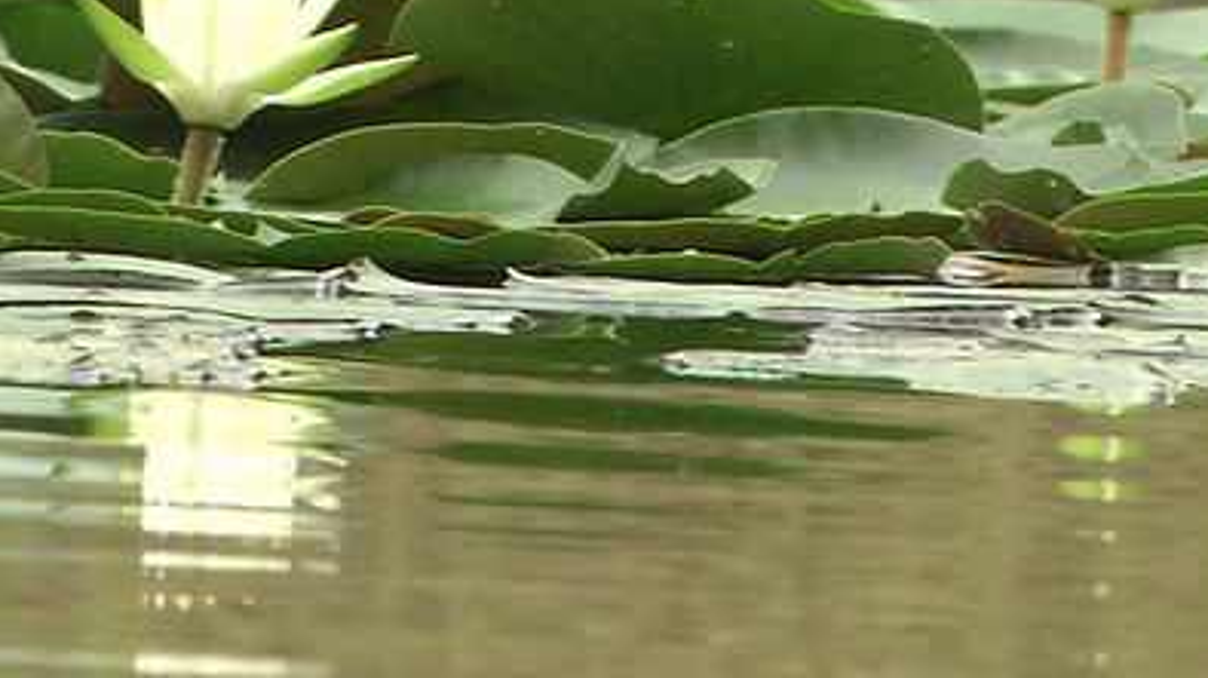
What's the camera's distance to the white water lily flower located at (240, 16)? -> ~159.1 cm
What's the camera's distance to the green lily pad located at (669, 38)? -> ~174.3 cm
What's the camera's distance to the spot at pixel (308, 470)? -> ~139.0 cm
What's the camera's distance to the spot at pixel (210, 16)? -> ~159.2 cm
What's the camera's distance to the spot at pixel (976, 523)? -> ~138.7 cm
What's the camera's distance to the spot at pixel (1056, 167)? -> ~173.6 cm
